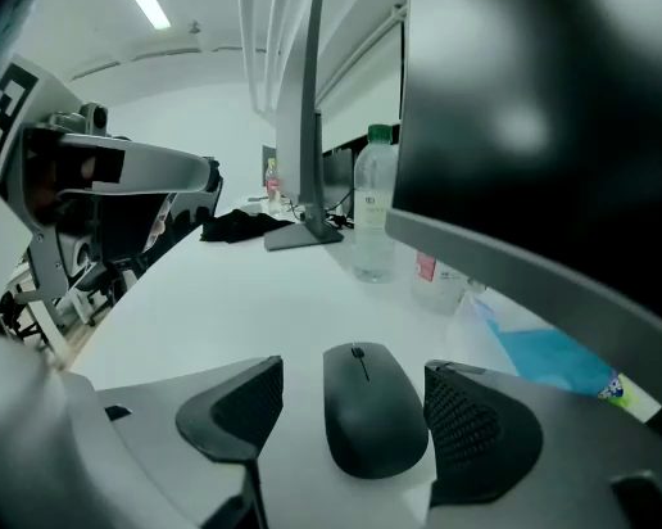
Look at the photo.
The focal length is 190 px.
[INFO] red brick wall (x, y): no red brick wall in this image
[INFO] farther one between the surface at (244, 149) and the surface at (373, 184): the surface at (244, 149)
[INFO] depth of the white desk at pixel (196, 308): 23.4cm
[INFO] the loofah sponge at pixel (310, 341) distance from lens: can't see any loofah sponge
